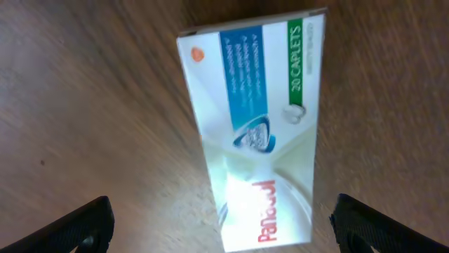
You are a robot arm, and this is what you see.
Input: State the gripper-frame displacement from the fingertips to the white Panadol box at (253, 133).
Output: Travel 1.3 centimetres to the right, 2.7 centimetres up and 1.4 centimetres forward.
